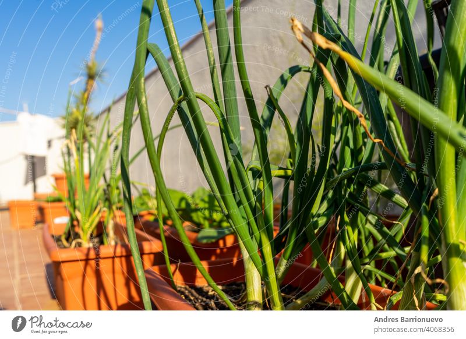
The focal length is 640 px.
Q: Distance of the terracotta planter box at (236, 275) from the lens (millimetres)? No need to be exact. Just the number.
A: 1000
